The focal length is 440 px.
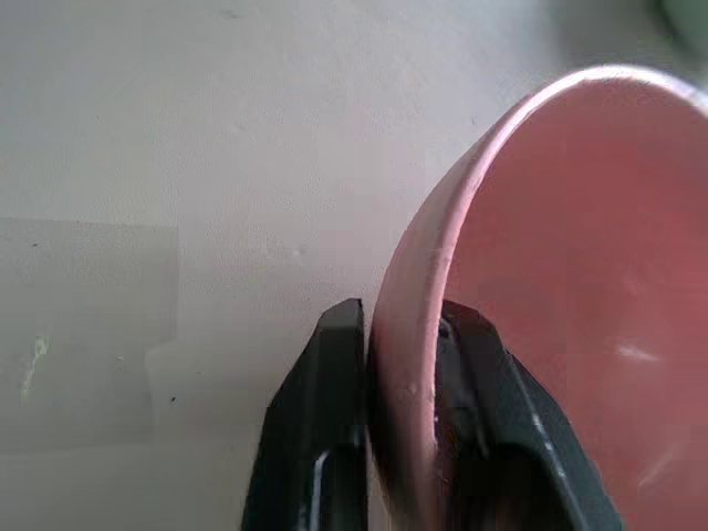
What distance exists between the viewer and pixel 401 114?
0.542ft

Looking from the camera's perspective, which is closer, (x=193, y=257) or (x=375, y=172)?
(x=193, y=257)

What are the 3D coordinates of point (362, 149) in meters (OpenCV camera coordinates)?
(0.005, -0.041, 0.155)

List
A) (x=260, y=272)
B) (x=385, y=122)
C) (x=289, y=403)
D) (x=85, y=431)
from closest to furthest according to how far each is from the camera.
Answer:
(x=289, y=403) → (x=85, y=431) → (x=260, y=272) → (x=385, y=122)

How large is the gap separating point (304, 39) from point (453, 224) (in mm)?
122

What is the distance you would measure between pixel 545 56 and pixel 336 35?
10.7 cm

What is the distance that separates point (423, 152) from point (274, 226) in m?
0.07

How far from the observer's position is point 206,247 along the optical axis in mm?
125

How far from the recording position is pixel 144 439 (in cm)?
10.8

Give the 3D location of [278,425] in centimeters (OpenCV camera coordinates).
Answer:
(-1.0, 2.2, 6.0)

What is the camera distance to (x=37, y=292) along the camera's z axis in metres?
0.11

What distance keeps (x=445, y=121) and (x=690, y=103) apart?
3.79 inches

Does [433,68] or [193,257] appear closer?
[193,257]

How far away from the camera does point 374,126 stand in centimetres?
15.9

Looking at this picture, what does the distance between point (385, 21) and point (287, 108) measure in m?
0.06

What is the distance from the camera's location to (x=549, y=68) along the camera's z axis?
204 millimetres

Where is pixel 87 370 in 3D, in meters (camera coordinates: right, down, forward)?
(-0.065, 0.026, 0.108)

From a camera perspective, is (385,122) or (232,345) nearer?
(232,345)

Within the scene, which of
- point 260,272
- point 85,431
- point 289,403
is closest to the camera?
point 289,403

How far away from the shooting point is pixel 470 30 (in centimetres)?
19.0

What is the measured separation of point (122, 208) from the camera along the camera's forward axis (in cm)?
11.8

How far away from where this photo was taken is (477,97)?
18.3 cm

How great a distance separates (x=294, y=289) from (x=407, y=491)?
0.08 meters
